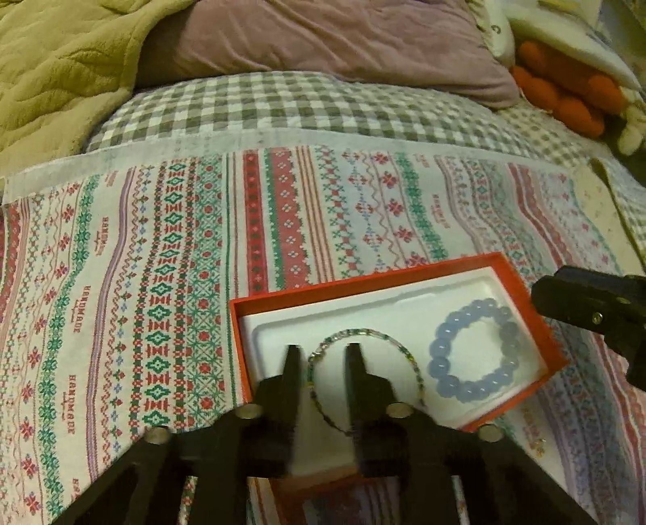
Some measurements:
The red box at pixel column 520, row 283 has a depth from the camera of 15.8 cm.
Pixel column 466, row 166 appears at a camera distance of 28.5 cm.
The distance from the camera to pixel column 447, row 271 is 16.6 cm.
Pixel column 136, row 122 is at a depth of 26.6 cm.
The range from the camera to pixel column 223, row 133 is 25.7 cm.
Between pixel column 479, row 368 and pixel column 384, row 166, the one lying at greater depth is pixel column 384, row 166.
